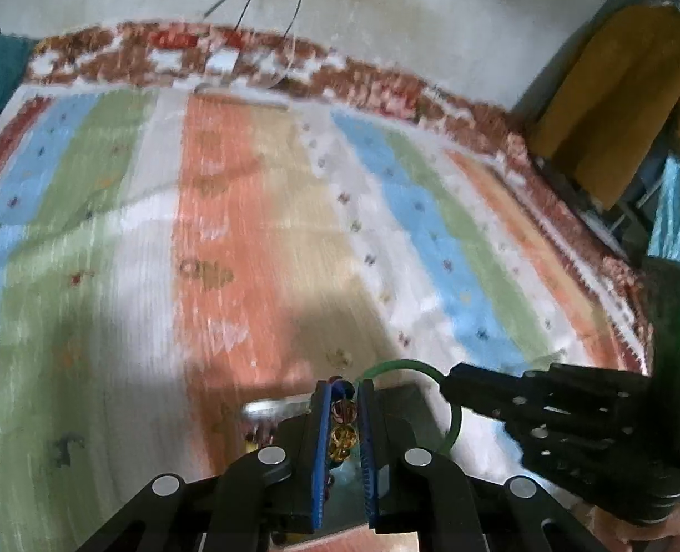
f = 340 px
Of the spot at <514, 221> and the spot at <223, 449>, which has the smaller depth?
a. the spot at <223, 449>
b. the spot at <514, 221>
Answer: a
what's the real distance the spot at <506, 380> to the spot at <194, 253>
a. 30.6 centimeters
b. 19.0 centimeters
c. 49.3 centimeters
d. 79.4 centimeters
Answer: a
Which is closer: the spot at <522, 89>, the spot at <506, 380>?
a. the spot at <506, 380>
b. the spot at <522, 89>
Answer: a
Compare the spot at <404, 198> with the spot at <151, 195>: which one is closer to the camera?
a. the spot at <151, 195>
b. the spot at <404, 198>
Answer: a
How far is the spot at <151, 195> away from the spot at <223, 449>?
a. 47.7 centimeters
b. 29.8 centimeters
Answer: b
